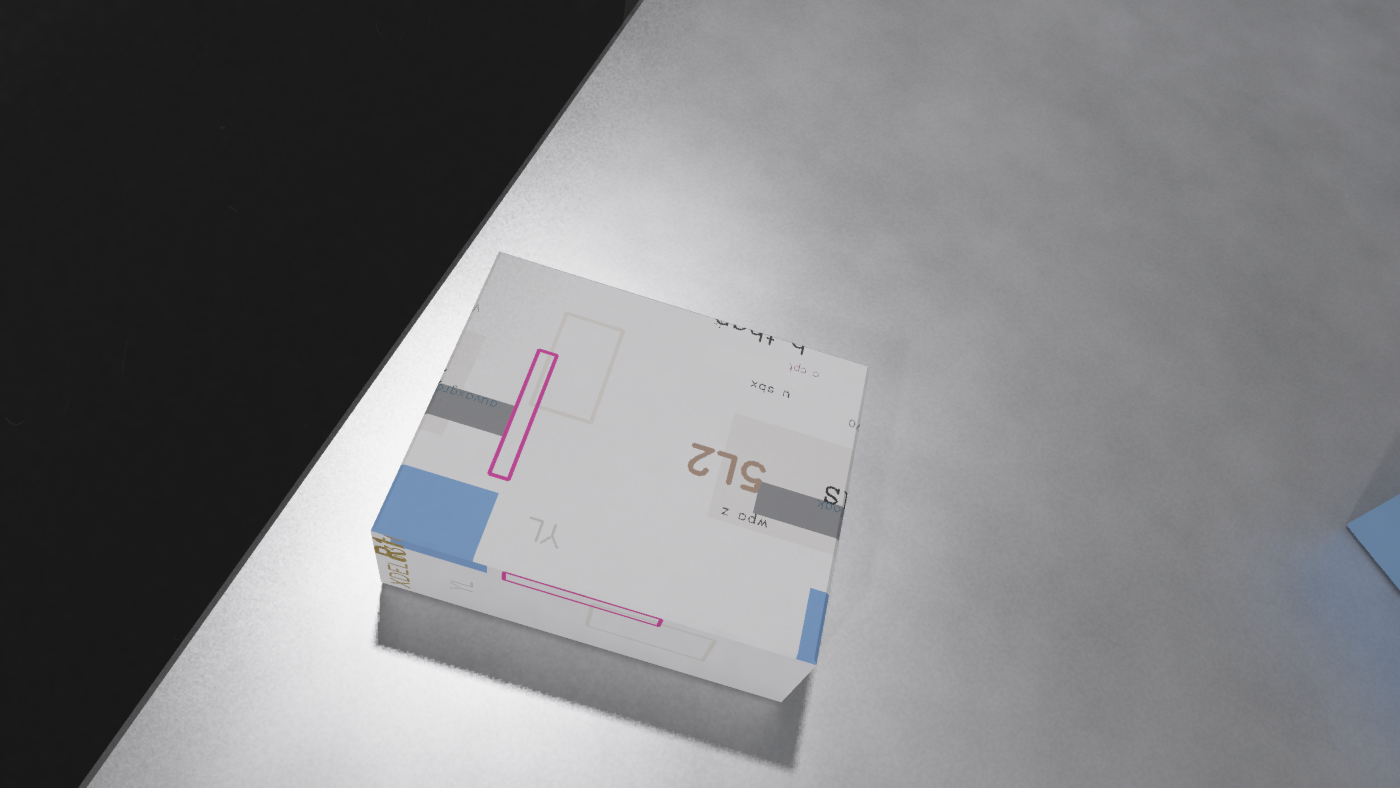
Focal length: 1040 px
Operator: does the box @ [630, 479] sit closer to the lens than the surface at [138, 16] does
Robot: Yes
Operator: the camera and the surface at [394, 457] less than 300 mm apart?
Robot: Yes
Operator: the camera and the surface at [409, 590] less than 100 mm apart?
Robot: No
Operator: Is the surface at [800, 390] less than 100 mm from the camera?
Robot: No
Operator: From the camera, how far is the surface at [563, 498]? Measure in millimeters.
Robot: 192
